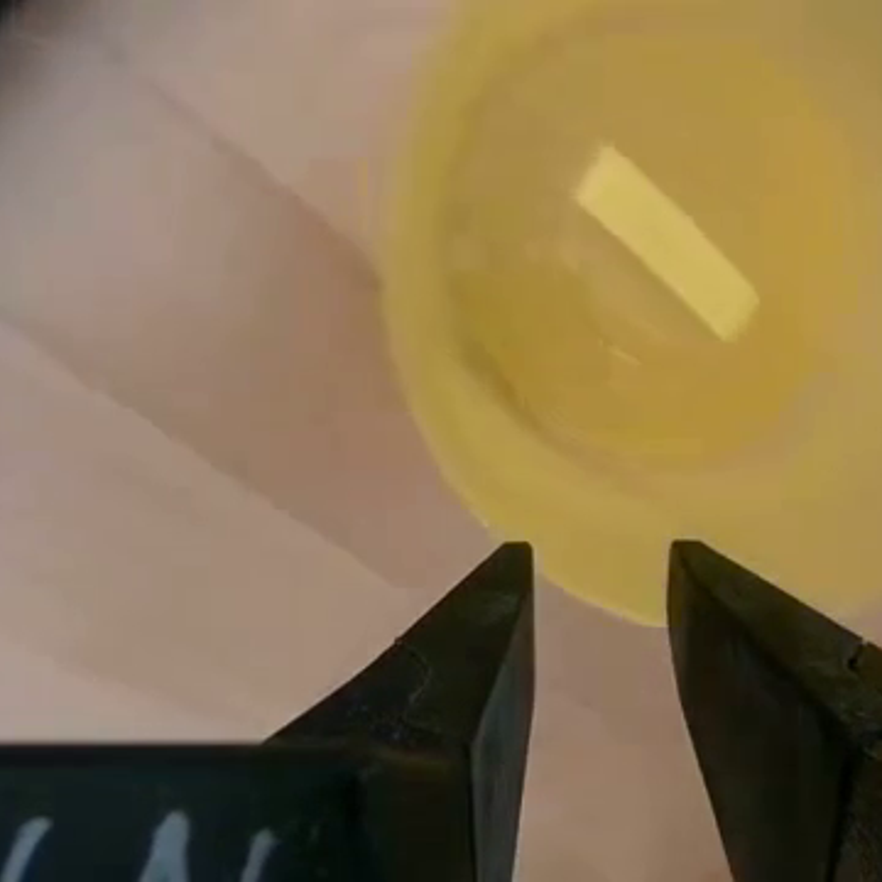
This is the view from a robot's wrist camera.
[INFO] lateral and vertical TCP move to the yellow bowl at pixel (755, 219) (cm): right: 3.5; up: 4.4
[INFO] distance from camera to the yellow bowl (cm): 15.8
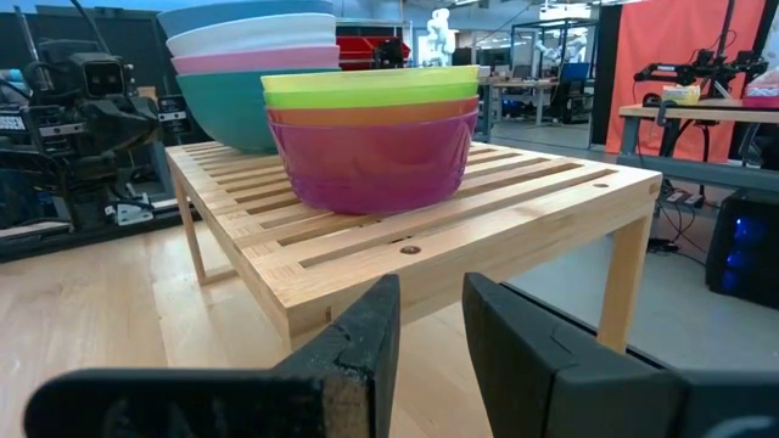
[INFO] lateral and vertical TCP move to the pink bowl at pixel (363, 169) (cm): left: 2.4; up: 1.3
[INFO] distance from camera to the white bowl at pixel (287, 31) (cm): 30.3
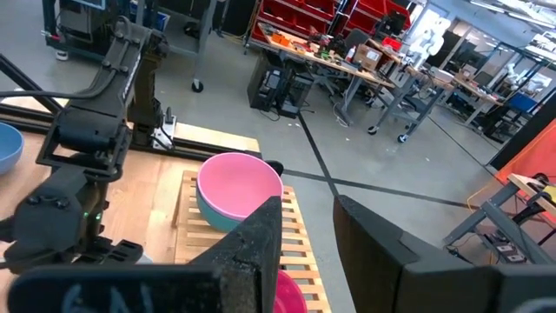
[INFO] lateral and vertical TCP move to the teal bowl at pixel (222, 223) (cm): left: 10.3; down: 19.9
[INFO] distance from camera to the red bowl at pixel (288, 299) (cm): 41.6
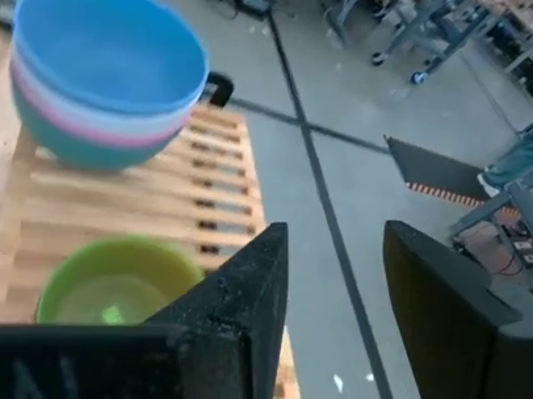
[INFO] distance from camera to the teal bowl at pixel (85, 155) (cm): 34.5
